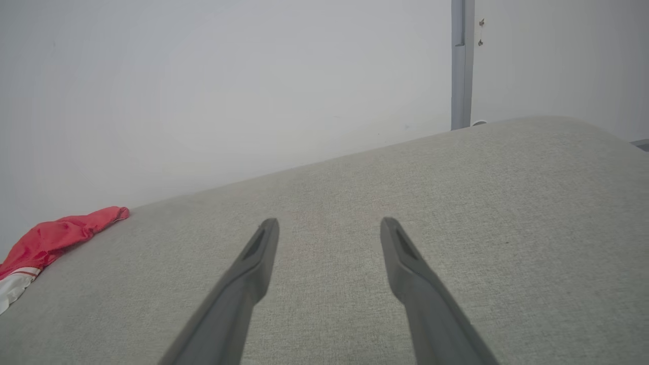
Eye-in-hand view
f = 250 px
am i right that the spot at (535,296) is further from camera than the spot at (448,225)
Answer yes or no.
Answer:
no
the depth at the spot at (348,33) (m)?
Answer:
0.493
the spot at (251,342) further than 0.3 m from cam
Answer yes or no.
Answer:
no
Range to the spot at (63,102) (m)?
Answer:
0.550
